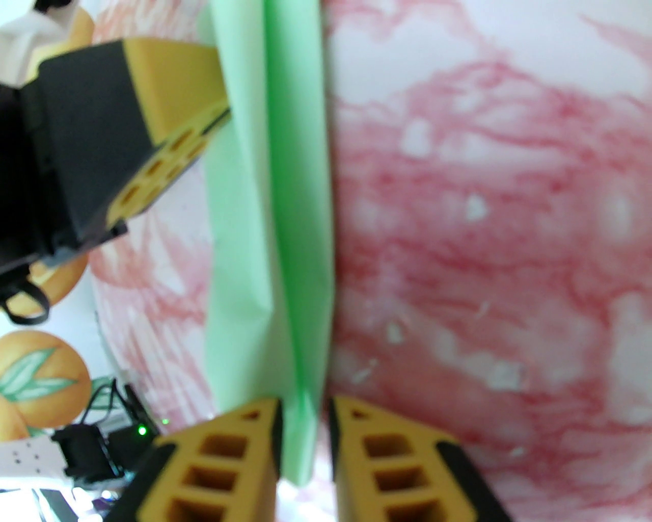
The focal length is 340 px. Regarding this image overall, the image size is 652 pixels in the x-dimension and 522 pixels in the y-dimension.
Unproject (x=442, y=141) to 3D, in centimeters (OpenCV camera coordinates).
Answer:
(2.8, -2.2, 6.3)

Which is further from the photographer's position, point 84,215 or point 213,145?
point 213,145

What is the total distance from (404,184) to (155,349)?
23.9 centimetres

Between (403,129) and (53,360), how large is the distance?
749 millimetres

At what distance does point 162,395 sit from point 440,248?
0.291 meters

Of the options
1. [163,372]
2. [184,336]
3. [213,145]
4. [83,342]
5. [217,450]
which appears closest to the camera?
[217,450]

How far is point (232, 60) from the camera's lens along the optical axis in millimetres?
80

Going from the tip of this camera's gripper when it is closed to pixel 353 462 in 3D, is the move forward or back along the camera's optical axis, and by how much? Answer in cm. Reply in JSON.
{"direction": "back", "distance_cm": 3.2}

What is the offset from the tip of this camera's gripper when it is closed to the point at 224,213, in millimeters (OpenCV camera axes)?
(-32, -61, 30)

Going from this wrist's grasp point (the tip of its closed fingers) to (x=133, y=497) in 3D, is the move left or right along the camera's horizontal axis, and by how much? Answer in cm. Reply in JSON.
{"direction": "left", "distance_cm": 3.4}

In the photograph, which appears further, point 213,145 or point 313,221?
point 213,145

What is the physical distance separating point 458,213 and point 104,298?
1.515 feet

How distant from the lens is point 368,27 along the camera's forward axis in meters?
0.069

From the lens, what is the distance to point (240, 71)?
3.19 inches

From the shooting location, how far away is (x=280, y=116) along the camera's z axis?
0.290 ft

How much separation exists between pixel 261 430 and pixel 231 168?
3.29 inches

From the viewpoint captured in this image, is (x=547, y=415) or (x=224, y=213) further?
(x=224, y=213)

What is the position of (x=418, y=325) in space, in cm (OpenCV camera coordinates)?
(2.6, 1.8, 7.5)

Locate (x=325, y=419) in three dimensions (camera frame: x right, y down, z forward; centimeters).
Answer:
(0.6, 5.8, 10.6)

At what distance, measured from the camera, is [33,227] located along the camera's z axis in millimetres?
79

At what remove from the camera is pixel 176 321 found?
188 millimetres

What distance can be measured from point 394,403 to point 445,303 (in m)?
0.034

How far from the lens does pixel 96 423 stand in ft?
1.045

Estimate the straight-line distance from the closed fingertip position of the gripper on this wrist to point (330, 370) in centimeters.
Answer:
1.6

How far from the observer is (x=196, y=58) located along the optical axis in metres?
0.084

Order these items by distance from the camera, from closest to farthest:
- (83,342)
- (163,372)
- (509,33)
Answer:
(509,33) → (163,372) → (83,342)

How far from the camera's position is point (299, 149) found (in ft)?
0.285
